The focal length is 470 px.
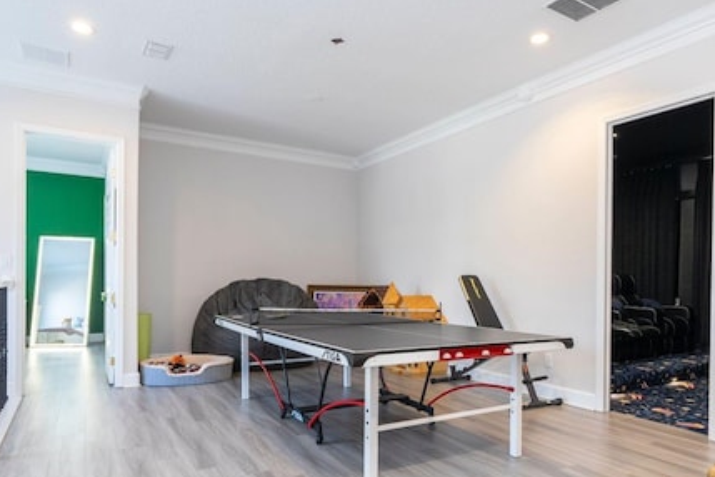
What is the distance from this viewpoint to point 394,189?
6.85 metres

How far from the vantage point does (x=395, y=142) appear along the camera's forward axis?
6.72m

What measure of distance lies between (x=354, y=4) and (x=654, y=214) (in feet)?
20.8

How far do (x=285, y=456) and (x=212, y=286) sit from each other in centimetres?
396

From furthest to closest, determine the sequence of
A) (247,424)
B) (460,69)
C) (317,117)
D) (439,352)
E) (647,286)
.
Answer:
(647,286) → (317,117) → (460,69) → (247,424) → (439,352)

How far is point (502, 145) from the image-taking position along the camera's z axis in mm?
5050

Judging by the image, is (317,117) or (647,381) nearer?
(647,381)

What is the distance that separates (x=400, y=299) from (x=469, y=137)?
6.97 ft

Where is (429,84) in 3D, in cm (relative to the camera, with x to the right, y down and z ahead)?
(71, -148, 476)

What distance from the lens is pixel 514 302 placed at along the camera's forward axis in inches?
187

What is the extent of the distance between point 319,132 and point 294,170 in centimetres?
105

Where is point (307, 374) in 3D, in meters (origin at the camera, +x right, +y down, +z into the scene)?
(-0.58, 1.61, 5.44)

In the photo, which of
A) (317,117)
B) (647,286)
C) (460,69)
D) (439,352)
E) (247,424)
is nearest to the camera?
(439,352)

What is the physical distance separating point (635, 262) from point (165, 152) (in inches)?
283

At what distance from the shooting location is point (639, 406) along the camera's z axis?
3.98m

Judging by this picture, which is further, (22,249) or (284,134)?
(284,134)

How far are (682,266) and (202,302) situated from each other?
709cm

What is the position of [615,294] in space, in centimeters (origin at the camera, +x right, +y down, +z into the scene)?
(365, 80, 654)

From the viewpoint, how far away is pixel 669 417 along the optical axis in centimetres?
363

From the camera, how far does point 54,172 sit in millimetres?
8160

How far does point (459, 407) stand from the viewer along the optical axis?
3977 millimetres

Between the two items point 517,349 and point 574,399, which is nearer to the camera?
point 517,349

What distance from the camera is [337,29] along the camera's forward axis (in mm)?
3775
